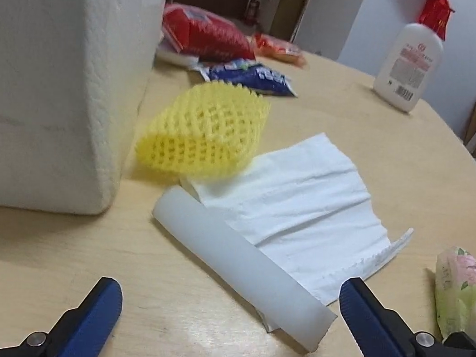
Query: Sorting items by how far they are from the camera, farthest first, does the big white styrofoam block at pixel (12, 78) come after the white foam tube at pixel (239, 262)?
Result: yes
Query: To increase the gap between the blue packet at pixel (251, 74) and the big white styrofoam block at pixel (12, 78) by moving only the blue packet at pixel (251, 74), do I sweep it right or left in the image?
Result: right
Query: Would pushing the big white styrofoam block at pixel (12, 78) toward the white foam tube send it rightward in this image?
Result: yes
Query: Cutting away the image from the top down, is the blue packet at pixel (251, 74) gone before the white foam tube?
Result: yes
